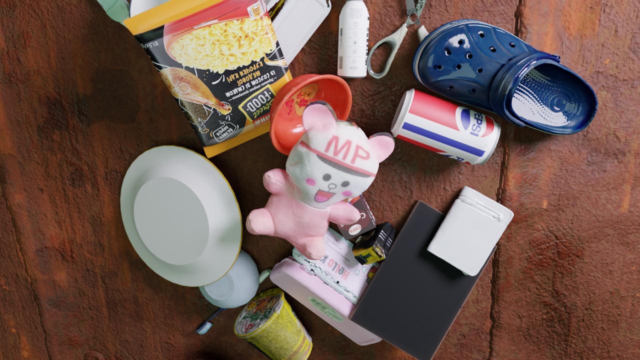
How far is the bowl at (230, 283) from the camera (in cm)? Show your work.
Edges: (209, 302), (254, 262)
True span ≈ 9.8 cm
Apparent span = sqrt((254 - 209)^2 + (302 - 262)^2) = 60 px
Focal length ≈ 460 px
Depth = focal length * true span / apparent span = 460 * 9.8 / 60 = 75.1 cm
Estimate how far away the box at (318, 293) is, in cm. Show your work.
Edges: (278, 262), (382, 339)
True span ≈ 20.8 cm
Apparent span = sqrt((382 - 278)^2 + (339 - 262)^2) = 129 px
Depth = focal length * true span / apparent span = 460 * 20.8 / 129 = 74.2 cm
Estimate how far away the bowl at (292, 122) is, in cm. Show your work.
Edges: (269, 133), (348, 85)
True span ≈ 12.8 cm
Apparent span = sqrt((348 - 269)^2 + (133 - 85)^2) = 92 px
Depth = focal length * true span / apparent span = 460 * 12.8 / 92 = 64.0 cm
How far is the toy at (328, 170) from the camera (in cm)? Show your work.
Edges: (324, 101), (259, 234)
True span ≈ 20.3 cm
Apparent span = sqrt((324 - 259)^2 + (234 - 101)^2) = 148 px
Depth = focal length * true span / apparent span = 460 * 20.3 / 148 = 63.1 cm
